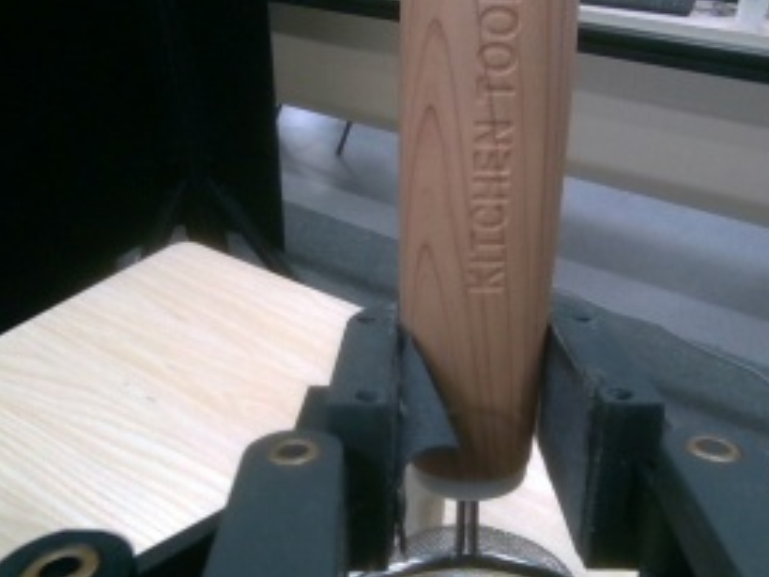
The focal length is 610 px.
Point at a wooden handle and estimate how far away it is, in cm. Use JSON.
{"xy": [485, 23], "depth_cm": 8.0}
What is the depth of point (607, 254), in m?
2.008
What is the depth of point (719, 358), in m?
1.612
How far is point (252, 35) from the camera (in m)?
1.358
